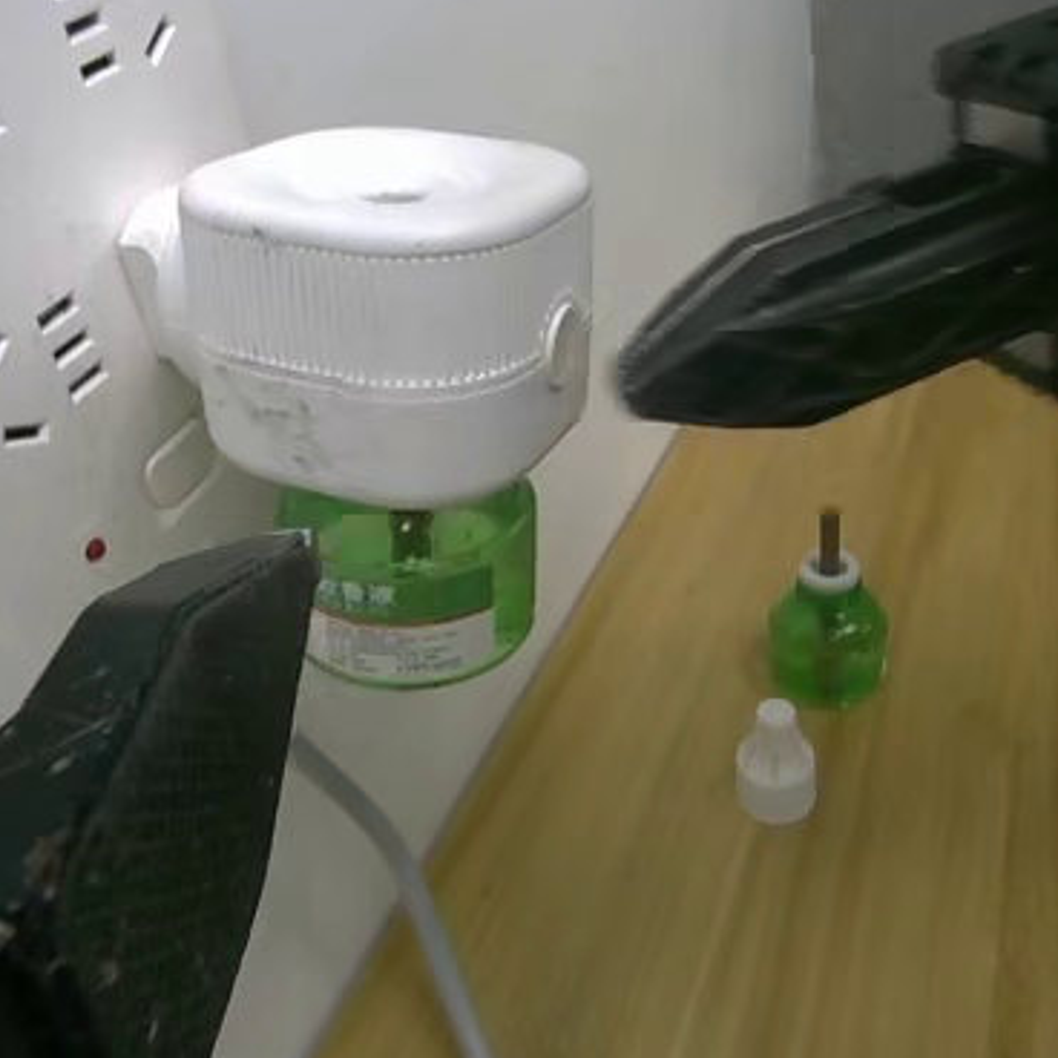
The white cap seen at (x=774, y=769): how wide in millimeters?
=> 25 mm
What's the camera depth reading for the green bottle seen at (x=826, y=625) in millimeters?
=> 384 mm
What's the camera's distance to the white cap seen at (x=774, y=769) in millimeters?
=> 359 mm
